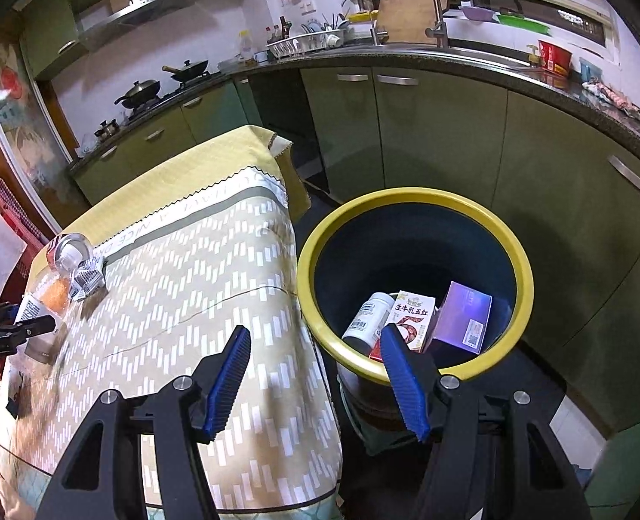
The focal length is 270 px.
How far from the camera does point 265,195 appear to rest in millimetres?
280

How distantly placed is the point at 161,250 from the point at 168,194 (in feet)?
0.444

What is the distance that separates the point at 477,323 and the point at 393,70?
65.1cm

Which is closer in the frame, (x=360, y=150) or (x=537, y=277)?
(x=537, y=277)

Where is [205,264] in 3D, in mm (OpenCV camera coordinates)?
(-101, 3, 219)

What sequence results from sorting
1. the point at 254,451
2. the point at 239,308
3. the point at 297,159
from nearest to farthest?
the point at 254,451, the point at 239,308, the point at 297,159

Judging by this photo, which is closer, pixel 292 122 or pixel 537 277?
pixel 537 277

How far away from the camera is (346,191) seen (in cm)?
117.9

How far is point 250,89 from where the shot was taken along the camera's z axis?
4.307 ft

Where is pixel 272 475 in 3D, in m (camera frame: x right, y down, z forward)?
(-0.023, 0.111, 0.101)

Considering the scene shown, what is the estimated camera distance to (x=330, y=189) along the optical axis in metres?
1.304

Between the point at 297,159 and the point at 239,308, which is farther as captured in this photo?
the point at 297,159

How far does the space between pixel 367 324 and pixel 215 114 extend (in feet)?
5.761

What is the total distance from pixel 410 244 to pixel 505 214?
16.30 inches

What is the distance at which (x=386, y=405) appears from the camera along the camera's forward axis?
372mm

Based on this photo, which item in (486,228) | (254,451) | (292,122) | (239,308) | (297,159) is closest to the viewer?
(254,451)

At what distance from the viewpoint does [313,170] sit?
4.349 feet

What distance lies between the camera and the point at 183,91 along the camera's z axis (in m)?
1.293

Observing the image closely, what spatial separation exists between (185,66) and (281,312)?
2.061 m

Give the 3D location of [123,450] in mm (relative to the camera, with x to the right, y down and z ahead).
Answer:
(-55, 53, 44)

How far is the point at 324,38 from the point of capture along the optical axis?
3.482ft

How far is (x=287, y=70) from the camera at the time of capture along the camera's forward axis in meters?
0.924

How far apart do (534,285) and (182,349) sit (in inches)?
30.94
